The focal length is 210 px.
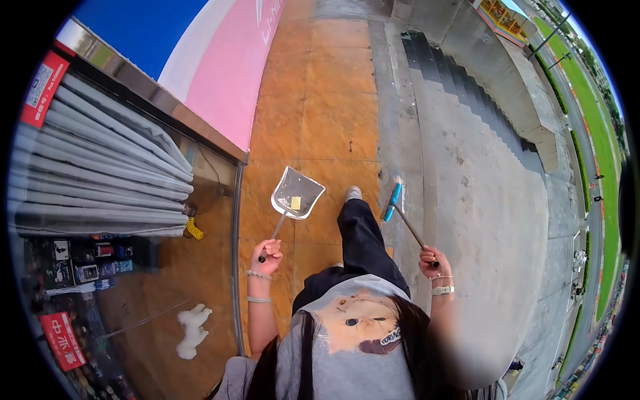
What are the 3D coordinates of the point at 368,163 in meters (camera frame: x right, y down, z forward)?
(0.333, -0.320, 1.435)

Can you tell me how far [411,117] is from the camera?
1504mm

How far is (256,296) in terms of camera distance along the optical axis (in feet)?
1.48

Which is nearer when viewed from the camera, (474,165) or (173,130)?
(173,130)

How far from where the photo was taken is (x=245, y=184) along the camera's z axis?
1.48 meters

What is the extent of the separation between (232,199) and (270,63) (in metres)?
1.31

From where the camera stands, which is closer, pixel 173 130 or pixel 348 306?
pixel 348 306

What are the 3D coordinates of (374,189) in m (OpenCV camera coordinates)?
(0.369, -0.127, 1.412)

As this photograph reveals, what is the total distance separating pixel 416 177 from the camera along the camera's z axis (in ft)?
4.86

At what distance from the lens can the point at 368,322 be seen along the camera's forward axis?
10.50 inches

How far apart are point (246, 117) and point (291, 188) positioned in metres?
0.77

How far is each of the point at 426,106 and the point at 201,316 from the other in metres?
2.64

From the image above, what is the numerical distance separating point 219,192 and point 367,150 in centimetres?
108.6

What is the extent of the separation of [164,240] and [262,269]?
1530 millimetres

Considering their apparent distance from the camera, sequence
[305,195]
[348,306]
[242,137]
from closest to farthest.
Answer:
[348,306] → [305,195] → [242,137]

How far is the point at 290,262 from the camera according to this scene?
1.39 m

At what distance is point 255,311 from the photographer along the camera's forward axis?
43.2 cm

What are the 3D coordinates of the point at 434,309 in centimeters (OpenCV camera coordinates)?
(28.0, 25.4, 41.1)

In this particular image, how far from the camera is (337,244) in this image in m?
1.41

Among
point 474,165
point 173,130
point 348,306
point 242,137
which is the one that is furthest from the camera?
point 474,165

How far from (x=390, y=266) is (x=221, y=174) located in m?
1.25

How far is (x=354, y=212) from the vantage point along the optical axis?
3.878 ft
